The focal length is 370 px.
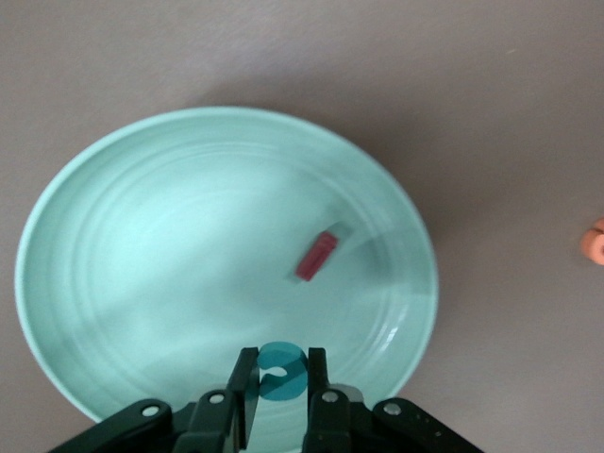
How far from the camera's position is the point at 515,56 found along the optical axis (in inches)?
6.62

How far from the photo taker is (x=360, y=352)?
0.208 m

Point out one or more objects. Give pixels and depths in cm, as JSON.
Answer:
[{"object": "green plate", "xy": [114, 237], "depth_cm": 17.6}]

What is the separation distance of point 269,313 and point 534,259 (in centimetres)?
15.5

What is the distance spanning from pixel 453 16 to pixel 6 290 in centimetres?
25.7

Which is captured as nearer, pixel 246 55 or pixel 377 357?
pixel 246 55

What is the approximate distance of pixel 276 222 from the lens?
0.183m

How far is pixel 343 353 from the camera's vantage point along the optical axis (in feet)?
0.691

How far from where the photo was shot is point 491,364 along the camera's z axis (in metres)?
0.235

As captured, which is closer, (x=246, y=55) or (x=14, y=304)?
(x=246, y=55)

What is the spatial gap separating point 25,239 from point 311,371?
0.131m

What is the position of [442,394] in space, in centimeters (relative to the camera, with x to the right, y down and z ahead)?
(9.1, 10.9, 24.1)

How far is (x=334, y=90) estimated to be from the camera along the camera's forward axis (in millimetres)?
167

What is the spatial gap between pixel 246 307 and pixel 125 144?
0.329ft

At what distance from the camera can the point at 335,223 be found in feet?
0.607

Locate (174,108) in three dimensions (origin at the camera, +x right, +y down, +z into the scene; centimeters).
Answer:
(-5.9, -5.6, 16.5)

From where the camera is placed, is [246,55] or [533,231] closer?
[246,55]

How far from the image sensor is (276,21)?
0.509 feet
